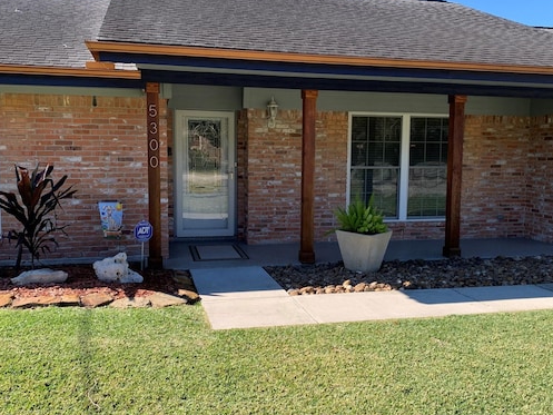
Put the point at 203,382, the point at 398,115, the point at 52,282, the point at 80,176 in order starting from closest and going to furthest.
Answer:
the point at 203,382
the point at 52,282
the point at 80,176
the point at 398,115

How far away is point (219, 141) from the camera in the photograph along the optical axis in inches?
353

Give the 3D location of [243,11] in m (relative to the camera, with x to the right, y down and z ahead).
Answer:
(-0.49, -2.91, 7.71)

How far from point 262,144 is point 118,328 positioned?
15.2 feet

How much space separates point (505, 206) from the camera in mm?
9557

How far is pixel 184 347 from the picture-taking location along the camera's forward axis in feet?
13.6

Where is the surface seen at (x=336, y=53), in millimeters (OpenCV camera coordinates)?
(723, -1843, 6206)

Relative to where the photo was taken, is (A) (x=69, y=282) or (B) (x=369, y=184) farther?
(B) (x=369, y=184)

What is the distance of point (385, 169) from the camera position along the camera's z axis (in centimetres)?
912

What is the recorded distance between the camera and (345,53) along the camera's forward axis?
20.5 feet

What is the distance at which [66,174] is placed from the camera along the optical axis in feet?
23.3

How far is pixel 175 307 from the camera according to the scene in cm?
521

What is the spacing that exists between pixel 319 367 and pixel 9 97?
554 cm

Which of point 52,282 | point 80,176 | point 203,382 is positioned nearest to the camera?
point 203,382

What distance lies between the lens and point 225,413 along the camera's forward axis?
3152 millimetres

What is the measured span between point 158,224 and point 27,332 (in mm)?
2472

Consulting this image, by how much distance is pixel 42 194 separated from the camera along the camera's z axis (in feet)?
23.1

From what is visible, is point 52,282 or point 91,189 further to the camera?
point 91,189

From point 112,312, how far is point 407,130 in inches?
239

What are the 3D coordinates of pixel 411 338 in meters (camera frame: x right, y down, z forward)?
(1.16, 1.13, 4.44)

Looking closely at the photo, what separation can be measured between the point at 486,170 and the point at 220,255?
16.8 feet

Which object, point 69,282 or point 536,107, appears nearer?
point 69,282

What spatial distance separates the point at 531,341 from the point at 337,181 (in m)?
4.90
